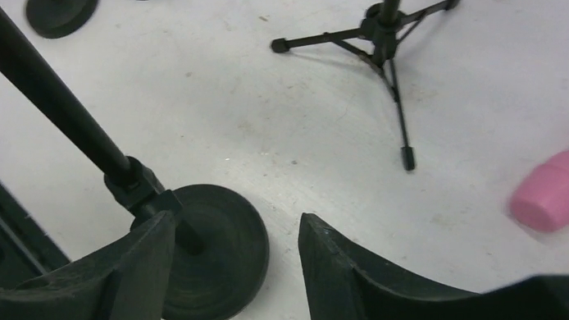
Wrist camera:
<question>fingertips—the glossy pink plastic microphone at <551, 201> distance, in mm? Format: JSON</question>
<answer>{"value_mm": 260}</answer>
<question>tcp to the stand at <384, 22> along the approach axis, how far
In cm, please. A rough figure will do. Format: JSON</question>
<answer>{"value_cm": 21}</answer>
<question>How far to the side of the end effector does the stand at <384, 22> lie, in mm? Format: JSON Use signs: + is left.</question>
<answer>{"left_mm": -123}</answer>
